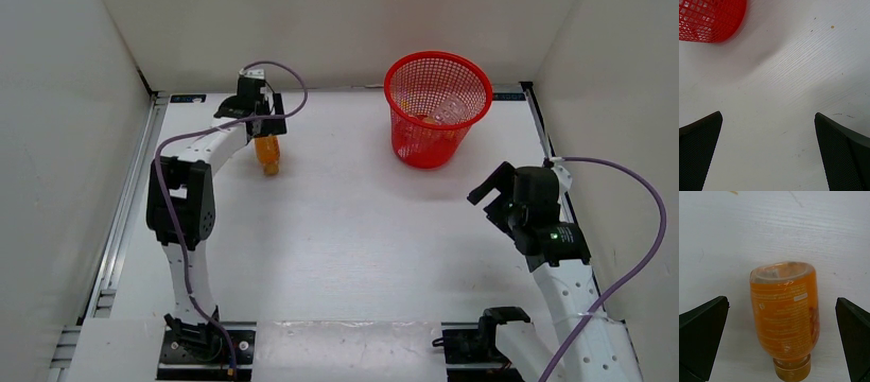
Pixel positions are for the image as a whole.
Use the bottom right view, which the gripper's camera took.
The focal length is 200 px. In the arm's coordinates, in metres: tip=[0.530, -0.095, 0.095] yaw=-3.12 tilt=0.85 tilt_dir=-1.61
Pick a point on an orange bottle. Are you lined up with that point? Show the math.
Orange bottle: pixel (785, 317)
Going straight down, the gripper lands at: (780, 300)
Offset right in the image ≈ 0.005 m
Offset up in the image ≈ -0.015 m
Image right, in the arm's axes = (cos(yaw), sin(yaw)) = (cos(-3.12), sin(-3.12)) = (-1.000, -0.022)
Image up, in the arm's axes = (-sin(yaw), cos(yaw)) = (0.022, -1.000)
Move = offset right · image right + offset up · image up = 0.005 · (-1.000, -0.022) + (-0.015) · (0.022, -1.000) = (-0.005, 0.015) m
Goal = tip + move = (0.530, -0.095) + (-0.005, 0.015) = (0.525, -0.080) m
Distance to move = √((-0.005)² + 0.015²) = 0.016 m
Lined up (within 0.02 m)? 0.016 < 0.02, so yes
